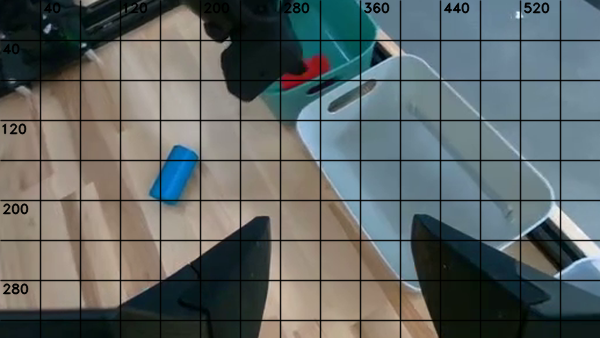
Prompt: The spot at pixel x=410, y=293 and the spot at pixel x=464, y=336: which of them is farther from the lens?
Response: the spot at pixel x=410, y=293

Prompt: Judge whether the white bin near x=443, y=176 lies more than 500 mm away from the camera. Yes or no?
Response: no

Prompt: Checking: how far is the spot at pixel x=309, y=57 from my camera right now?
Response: approximately 486 mm

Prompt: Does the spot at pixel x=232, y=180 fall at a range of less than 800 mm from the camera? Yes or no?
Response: yes

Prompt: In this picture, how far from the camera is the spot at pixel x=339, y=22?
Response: approximately 476 mm

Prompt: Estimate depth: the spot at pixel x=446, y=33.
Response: approximately 1544 mm

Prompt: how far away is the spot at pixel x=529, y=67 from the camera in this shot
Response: approximately 1406 mm

